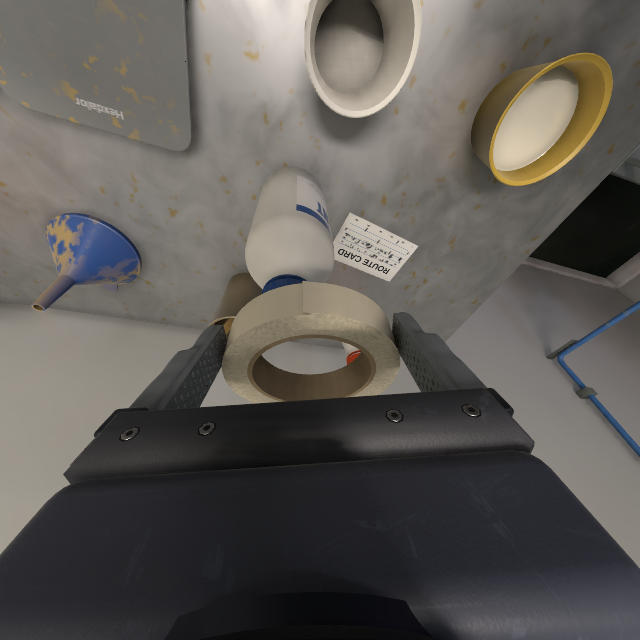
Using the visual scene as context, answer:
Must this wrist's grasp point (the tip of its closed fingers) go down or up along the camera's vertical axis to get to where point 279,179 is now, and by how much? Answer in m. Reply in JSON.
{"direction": "up", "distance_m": 0.163}

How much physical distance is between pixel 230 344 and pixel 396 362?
0.324ft

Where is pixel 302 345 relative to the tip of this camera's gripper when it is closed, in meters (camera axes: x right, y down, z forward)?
(-0.032, 0.048, 0.398)

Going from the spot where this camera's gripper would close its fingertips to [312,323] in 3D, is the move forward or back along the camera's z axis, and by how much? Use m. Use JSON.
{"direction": "back", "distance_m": 0.035}

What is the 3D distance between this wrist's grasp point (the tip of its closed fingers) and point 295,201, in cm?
13.7

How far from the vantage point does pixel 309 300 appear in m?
0.130

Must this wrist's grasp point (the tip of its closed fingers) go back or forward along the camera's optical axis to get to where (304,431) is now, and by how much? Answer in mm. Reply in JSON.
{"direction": "back", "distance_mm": 98}

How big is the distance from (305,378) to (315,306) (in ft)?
0.314

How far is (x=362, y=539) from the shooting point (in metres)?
0.043

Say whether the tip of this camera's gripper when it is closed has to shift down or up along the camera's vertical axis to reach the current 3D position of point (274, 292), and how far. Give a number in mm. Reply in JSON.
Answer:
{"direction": "up", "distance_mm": 23}

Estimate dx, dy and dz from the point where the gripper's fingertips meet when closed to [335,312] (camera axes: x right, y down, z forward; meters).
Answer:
(0.014, -0.012, -0.037)

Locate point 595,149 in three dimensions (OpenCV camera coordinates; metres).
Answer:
(0.348, -0.215, 0.321)

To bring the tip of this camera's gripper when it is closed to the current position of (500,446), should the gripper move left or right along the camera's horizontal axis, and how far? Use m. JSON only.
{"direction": "right", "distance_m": 0.049}

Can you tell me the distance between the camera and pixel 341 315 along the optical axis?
0.126m

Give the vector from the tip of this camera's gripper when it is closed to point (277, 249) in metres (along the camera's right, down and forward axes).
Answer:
(-0.027, -0.064, 0.038)

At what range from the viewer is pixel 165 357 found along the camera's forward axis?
1.486 ft

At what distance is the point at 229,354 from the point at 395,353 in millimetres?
96

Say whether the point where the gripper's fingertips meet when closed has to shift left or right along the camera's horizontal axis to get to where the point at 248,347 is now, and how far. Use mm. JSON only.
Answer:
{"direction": "left", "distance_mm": 33}

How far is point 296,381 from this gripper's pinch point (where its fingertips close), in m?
0.057

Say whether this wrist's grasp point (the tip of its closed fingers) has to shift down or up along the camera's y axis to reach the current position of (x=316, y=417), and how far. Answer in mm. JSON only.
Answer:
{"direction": "down", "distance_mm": 19}
